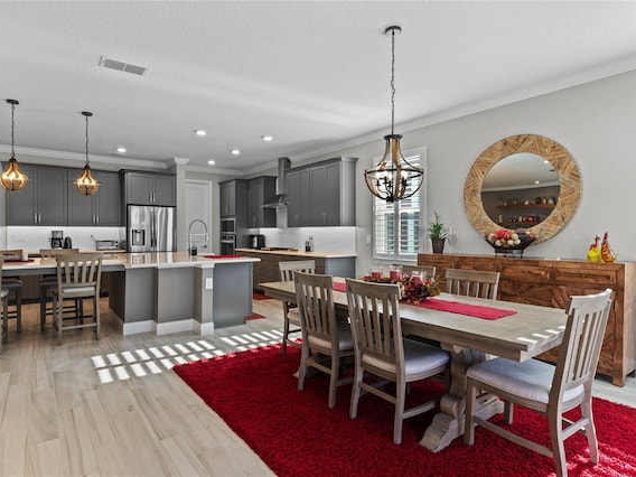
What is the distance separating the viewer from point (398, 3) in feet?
8.75

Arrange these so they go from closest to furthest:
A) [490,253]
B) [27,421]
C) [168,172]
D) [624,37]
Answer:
[27,421] → [624,37] → [490,253] → [168,172]

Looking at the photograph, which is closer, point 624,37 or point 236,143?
point 624,37

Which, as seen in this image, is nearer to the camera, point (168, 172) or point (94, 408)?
point (94, 408)

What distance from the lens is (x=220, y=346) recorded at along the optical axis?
14.2 feet

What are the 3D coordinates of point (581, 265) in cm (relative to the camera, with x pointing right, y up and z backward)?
(223, -23, -345)

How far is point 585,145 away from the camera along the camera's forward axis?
12.6 ft

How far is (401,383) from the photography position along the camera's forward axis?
2.35 metres

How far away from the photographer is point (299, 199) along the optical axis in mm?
7251

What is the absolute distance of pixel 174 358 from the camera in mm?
3912

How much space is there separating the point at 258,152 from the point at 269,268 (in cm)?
216

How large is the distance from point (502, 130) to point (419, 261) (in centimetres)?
171

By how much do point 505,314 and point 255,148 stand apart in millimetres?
5525

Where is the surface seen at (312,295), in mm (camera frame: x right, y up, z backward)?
(-36, -403, -2887)

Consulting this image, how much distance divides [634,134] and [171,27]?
3.92 m

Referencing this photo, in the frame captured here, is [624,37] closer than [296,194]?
Yes

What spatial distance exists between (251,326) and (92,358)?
6.13 feet

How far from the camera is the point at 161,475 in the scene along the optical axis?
206cm

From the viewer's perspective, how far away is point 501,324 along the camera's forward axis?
89.2 inches

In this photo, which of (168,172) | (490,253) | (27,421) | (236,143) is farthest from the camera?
(168,172)

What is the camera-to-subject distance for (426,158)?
5313mm

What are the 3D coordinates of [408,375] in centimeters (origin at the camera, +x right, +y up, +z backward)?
(53, -80, -238)

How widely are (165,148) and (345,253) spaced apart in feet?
12.0
